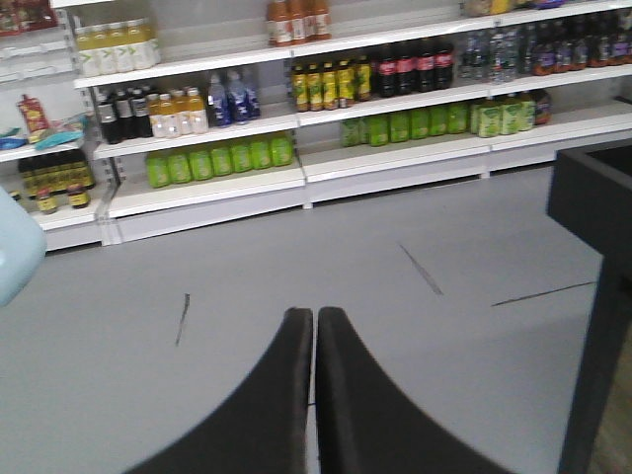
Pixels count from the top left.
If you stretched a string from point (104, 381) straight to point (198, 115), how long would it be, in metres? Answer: 1.18 meters or so.
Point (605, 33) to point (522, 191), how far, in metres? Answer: I get 0.87 meters.
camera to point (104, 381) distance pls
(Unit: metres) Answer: Roughly 1.49 meters from the viewpoint.
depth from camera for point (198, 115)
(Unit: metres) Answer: It's about 2.16 meters away.
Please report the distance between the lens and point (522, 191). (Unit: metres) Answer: Looks like 2.29 meters.
